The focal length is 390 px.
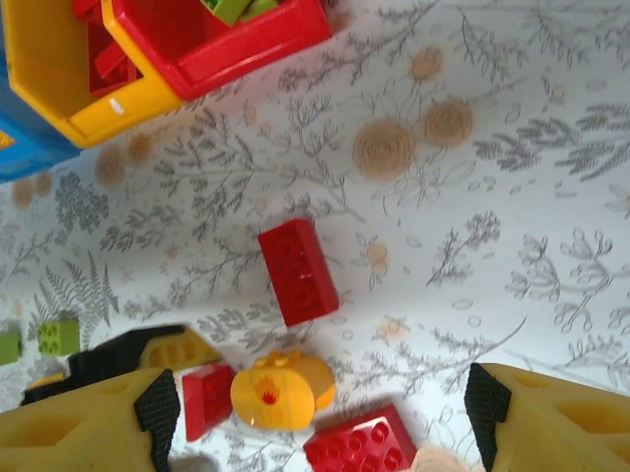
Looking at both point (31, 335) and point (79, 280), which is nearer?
point (79, 280)

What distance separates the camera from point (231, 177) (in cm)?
29.9

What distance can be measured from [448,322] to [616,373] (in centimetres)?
8.3

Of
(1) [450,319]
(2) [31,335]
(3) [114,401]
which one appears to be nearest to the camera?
(3) [114,401]

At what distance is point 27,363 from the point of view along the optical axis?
16.77 inches

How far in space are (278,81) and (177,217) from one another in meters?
0.137

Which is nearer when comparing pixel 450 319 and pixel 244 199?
pixel 450 319

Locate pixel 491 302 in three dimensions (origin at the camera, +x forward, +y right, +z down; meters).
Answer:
(0.219, 0.099, 0.037)

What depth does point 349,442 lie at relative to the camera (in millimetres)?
236

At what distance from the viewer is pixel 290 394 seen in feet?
0.790

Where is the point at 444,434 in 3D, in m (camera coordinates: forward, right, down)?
(0.230, 0.077, 0.118)

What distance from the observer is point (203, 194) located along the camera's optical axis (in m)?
0.312

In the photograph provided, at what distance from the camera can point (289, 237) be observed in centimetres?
25.3

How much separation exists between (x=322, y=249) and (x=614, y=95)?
0.180 metres

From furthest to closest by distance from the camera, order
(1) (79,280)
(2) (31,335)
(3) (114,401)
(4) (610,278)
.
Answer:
(2) (31,335) → (1) (79,280) → (4) (610,278) → (3) (114,401)

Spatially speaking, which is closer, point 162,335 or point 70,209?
point 162,335

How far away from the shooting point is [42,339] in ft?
1.242

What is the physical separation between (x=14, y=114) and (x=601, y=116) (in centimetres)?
39.2

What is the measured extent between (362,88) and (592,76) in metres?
0.124

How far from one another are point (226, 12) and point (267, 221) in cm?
14.0

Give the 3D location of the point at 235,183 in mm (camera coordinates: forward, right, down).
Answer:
(297, -60, -40)

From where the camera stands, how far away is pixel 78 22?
339 mm

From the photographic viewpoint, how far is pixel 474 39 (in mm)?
221
